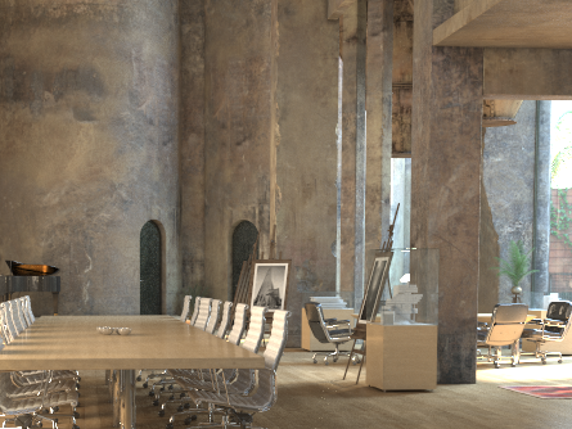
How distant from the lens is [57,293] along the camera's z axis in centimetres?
2456

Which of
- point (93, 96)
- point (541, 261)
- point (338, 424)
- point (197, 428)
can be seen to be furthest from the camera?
point (541, 261)

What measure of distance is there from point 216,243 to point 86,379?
46.9ft

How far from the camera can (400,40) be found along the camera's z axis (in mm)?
21985

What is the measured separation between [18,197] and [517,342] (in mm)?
13684

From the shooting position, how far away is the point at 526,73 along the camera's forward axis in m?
13.6

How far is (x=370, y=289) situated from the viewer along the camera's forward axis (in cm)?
4500

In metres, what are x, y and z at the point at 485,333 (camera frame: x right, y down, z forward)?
(2.76, 1.66, 15.91)

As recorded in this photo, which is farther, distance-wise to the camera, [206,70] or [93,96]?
[206,70]

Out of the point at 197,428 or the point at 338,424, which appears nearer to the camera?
the point at 197,428

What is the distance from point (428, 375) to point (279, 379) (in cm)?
215

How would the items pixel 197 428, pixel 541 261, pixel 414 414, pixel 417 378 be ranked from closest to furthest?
pixel 197 428 → pixel 414 414 → pixel 417 378 → pixel 541 261

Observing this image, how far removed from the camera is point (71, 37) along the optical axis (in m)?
26.0

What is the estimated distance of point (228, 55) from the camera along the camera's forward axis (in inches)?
1088

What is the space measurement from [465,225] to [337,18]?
7.86 meters

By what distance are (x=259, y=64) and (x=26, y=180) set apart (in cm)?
605

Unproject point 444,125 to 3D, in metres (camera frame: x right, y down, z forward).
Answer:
(1.79, -0.99, 13.38)

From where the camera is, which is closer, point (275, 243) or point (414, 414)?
point (414, 414)

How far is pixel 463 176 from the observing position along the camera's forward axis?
13381 mm

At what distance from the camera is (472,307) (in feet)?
43.7

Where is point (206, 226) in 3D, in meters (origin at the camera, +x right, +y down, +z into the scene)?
(-1.98, 0.31, 28.15)

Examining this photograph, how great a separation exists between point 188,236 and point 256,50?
4.75 metres

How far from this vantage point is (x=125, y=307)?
26.1 m
